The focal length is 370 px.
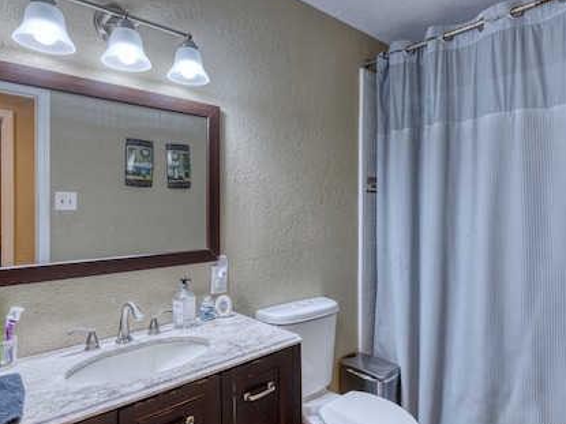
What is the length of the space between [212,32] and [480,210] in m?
1.51

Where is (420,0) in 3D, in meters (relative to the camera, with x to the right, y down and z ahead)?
(0.73, -1.11, 1.89)

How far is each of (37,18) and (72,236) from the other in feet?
2.23

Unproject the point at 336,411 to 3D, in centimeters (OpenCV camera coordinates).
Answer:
(24, 89, 162)

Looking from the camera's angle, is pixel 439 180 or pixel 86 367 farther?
pixel 439 180

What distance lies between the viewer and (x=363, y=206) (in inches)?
90.0

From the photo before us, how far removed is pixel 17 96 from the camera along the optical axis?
4.01ft

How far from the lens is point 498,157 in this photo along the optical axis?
1714mm

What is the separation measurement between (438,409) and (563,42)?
1882 millimetres

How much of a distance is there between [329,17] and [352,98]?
473 millimetres

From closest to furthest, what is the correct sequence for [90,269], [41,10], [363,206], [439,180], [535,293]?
[41,10] → [90,269] → [535,293] → [439,180] → [363,206]

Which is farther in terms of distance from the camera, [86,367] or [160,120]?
[160,120]

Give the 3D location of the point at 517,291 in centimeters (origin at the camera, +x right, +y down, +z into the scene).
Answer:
(110, 37, 165)

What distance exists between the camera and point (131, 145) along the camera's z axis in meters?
1.45

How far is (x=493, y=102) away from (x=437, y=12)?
2.14 ft

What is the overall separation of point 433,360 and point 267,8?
200 cm

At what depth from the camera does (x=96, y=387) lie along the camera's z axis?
3.37 ft

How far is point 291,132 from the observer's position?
191 centimetres

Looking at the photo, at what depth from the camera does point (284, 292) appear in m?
1.89

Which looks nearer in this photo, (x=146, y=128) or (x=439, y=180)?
(x=146, y=128)

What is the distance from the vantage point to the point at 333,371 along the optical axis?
212cm

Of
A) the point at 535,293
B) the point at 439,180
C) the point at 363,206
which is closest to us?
the point at 535,293

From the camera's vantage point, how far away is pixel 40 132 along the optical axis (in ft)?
4.15
